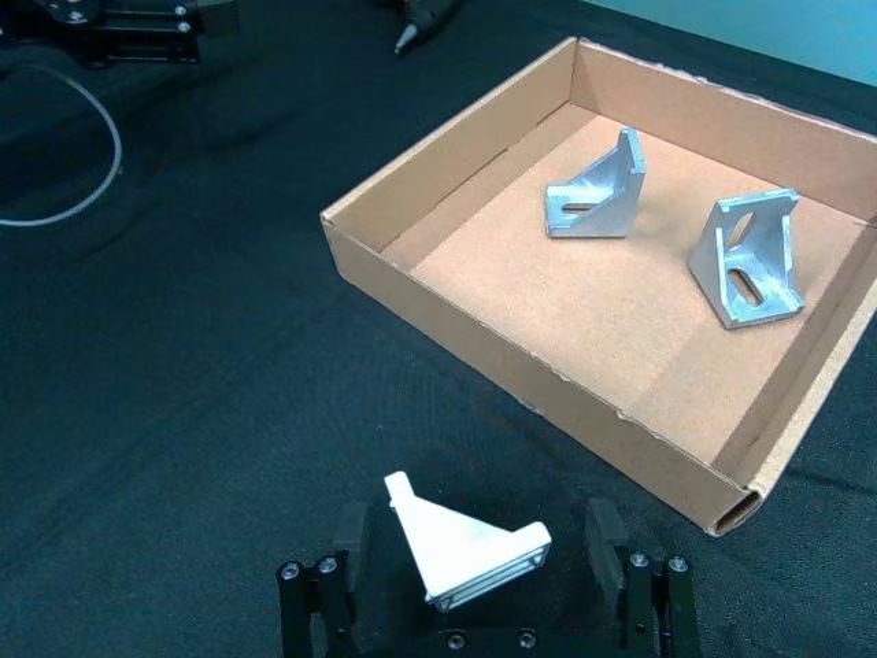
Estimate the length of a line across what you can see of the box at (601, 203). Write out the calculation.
Actual size ≈ 20.2 cm
Endpoints: (467, 110), (841, 369)
Apparent size = sqrt((841 - 467)^2 + (369 - 110)^2) = 455 px
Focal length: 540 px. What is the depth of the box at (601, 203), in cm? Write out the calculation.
Distance = focal length * actual size / apparent size = 540 * 20.2 / 455 = 24.0 cm
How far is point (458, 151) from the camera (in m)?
0.288
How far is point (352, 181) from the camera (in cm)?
31.5
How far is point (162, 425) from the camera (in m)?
0.228
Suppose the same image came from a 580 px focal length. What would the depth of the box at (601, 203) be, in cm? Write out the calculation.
Distance = focal length * actual size / apparent size = 580 * 20.2 / 455 = 25.7 cm
